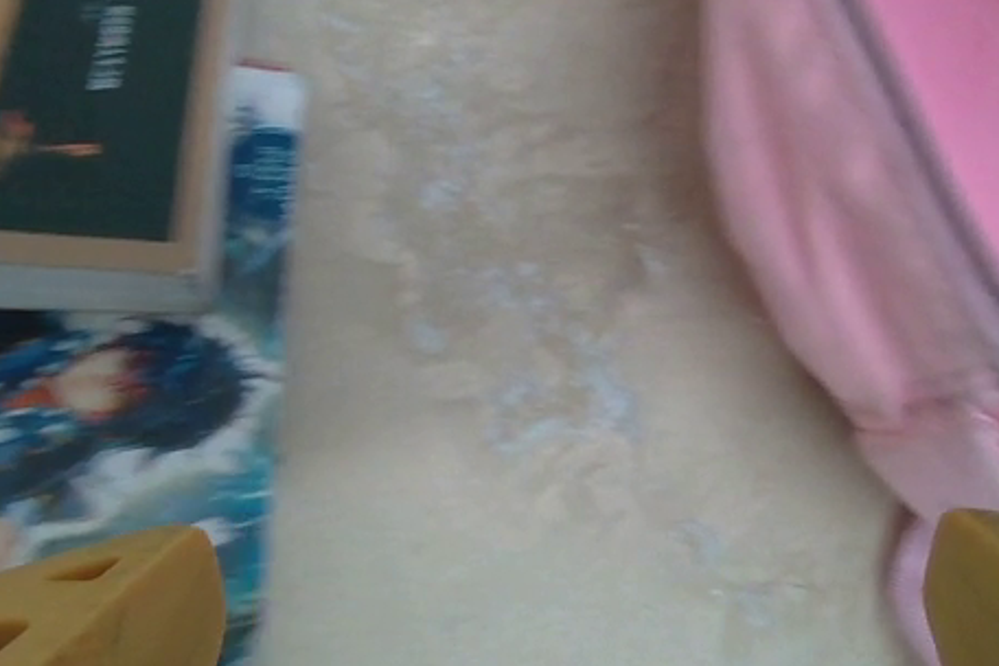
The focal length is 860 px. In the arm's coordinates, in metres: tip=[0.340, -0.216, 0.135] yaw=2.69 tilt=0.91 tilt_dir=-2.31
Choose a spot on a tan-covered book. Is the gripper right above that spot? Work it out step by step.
Tan-covered book: at (42, 9)
Where the gripper would land: (394, 592)
Offset right in the image ~ -0.090 m
Offset up in the image ~ 0.113 m
Image right, in the arm's axes = (cos(yaw), sin(yaw)) = (cos(2.69), sin(2.69)) = (-0.900, 0.436)
Image up, in the arm's axes = (-sin(yaw), cos(yaw)) = (-0.436, -0.900)
Move = offset right * image right + offset up * image up = -0.090 * (-0.900, 0.436) + 0.113 * (-0.436, -0.900) = (0.032, -0.141) m
Goal = tip + move = (0.340, -0.216) + (0.032, -0.141) = (0.372, -0.357) m
Distance to move = sqrt(0.032**2 + (-0.141)**2) = 0.145 m
Lined up (within 0.02 m)? 0.145 >= 0.02, so no
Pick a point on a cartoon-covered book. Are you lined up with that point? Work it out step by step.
Cartoon-covered book: at (108, 404)
Where the gripper would land: (394, 592)
Offset right in the image ~ -0.062 m
Offset up in the image ~ 0.032 m
Image right, in the arm's axes = (cos(yaw), sin(yaw)) = (cos(2.69), sin(2.69)) = (-0.900, 0.436)
Image up, in the arm's axes = (-sin(yaw), cos(yaw)) = (-0.436, -0.900)
Move = offset right * image right + offset up * image up = -0.062 * (-0.900, 0.436) + 0.032 * (-0.436, -0.900) = (0.042, -0.056) m
Goal = tip + move = (0.340, -0.216) + (0.042, -0.056) = (0.382, -0.272) m
Distance to move = sqrt(0.042**2 + (-0.056)**2) = 0.070 m
Lined up (within 0.02 m)? 0.070 >= 0.02, so no
